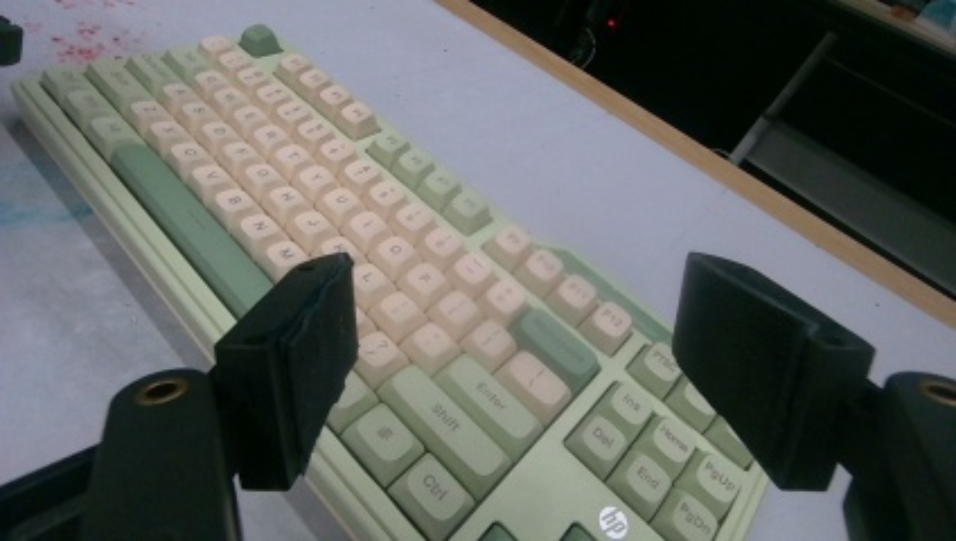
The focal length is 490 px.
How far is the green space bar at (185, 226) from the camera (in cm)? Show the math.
Actual size: about 1.6 cm
Endpoints: (172, 238), (205, 210)
Size in the image = sqrt((205 - 172)^2 + (238 - 210)^2) = 43 px
Depth = focal length * actual size / size in the image = 490 * 1.6 / 43 = 18.2 cm
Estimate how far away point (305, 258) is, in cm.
20.0
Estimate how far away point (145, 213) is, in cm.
20.3
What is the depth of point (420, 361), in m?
0.182
